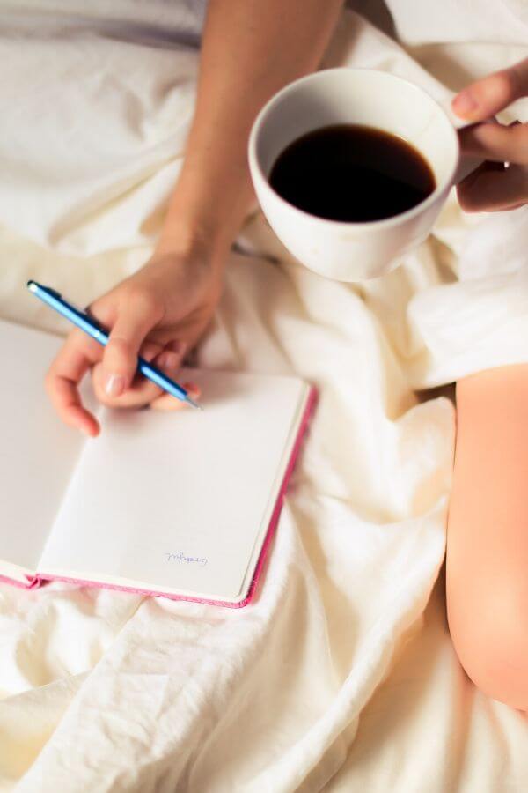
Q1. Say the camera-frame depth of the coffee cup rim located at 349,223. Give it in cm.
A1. 53.1 cm

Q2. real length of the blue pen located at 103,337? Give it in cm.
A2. 12.9 cm

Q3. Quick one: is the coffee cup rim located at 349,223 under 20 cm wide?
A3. Yes

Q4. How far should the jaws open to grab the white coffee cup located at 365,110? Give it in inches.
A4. 3.9 in

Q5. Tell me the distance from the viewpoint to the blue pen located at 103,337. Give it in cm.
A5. 71.9 cm

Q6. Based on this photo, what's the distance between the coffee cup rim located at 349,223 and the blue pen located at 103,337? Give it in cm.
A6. 23.5 cm

